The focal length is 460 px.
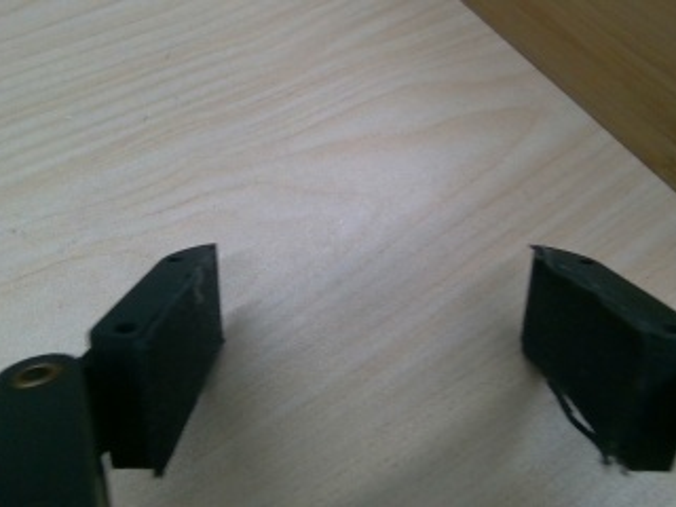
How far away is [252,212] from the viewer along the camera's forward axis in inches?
4.74

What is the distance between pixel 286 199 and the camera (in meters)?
0.12

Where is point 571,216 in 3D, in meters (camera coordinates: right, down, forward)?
(0.061, -0.010, 0.120)

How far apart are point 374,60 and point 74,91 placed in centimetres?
9.4

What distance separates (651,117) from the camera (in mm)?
120

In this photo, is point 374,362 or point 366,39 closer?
point 374,362

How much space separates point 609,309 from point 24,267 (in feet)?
0.41

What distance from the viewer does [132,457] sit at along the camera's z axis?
2.57 inches

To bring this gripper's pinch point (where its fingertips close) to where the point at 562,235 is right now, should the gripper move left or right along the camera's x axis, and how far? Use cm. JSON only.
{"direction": "right", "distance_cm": 4.8}

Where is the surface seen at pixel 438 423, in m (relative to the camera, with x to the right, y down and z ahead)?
(0.021, 0.036, 0.096)

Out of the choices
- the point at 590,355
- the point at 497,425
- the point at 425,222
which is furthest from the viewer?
the point at 425,222

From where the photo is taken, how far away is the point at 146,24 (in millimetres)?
156

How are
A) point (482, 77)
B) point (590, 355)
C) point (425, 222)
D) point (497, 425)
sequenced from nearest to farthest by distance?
point (590, 355)
point (497, 425)
point (425, 222)
point (482, 77)

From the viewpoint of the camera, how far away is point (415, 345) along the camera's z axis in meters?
0.10

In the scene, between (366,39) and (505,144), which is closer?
(505,144)

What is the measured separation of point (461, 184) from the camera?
12.4cm

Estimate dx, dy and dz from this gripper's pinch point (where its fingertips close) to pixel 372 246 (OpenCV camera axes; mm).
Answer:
(0, -9, 2)

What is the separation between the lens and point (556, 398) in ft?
0.32

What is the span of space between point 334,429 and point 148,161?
0.09 metres

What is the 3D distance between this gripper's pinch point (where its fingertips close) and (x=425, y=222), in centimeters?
2.1

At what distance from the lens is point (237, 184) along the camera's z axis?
0.408 ft

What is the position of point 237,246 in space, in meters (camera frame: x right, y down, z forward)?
(-0.025, -0.002, 0.116)

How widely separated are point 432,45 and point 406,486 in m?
0.13

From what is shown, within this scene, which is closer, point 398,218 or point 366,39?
point 398,218

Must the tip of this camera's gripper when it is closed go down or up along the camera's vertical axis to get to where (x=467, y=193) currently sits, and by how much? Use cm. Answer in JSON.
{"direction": "up", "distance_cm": 2.4}
